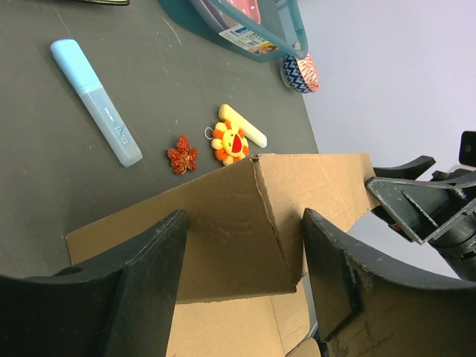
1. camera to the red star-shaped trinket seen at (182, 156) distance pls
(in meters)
0.335
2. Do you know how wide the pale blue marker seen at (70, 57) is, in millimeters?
22
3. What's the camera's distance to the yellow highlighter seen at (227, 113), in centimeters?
41.4
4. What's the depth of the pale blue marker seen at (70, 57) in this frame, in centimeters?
24.0
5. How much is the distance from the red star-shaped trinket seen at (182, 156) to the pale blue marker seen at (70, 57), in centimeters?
14.2
